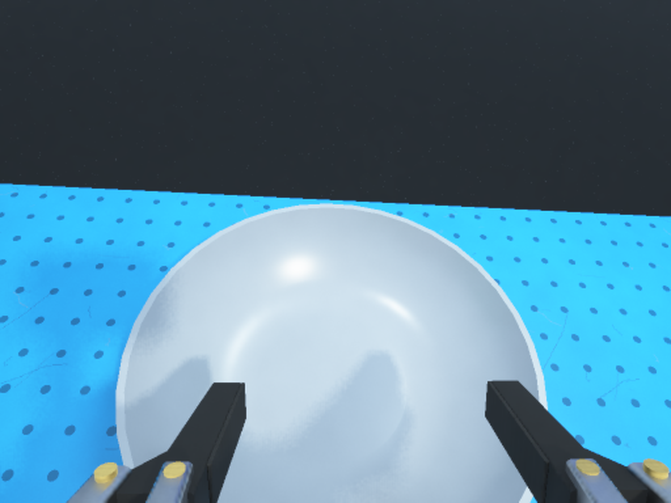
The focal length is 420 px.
So how far away from us is the bowl at x=333, y=360 in this picture?
A: 0.2 m
B: 0.1 m
C: 0.5 m
D: 0.3 m
-> A
So how far away from us is pixel x=359, y=58 in this picture?
A: 2.2 m
B: 4.2 m
-> A
So how far away from us is pixel x=354, y=22 in this picture?
A: 6.4 m
B: 1.5 m
C: 2.5 m
D: 4.0 m
-> C
So how far away from us is pixel x=619, y=202 in this picture?
A: 3.3 m
B: 1.6 m
-> B
So how far away from us is pixel x=534, y=46 in this picture?
A: 2.4 m
B: 1.5 m
C: 6.4 m
D: 3.9 m
-> A
So how far away from us is pixel x=218, y=30 in this picture?
A: 2.3 m
B: 8.8 m
C: 17.4 m
D: 4.5 m
-> A
Depth-wise, how much farther is pixel x=355, y=110 than pixel x=67, y=381?
A: 0.8 m
B: 1.7 m
C: 3.4 m
D: 6.7 m
-> B
How far apart are pixel x=619, y=202 and the bowl at x=333, y=360 in real space, point to point?
A: 0.7 m
B: 1.1 m
C: 1.8 m
-> C
